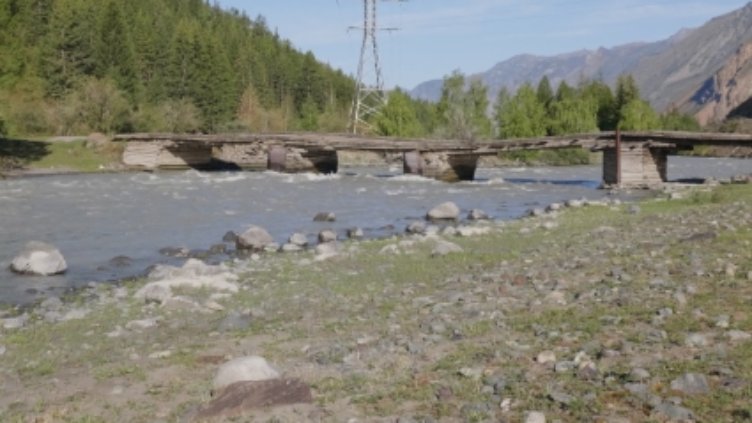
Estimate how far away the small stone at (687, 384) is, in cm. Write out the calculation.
Opposite edges: (670, 385), (707, 382)
Real size ~ 30.5 cm
Apparent size = sqrt((707 - 670)**2 + (385 - 382)**2) = 37 px
Focal length ~ 790 px
Depth = focal length * real size / apparent size = 790 * 30.5 / 37 = 651.2 cm
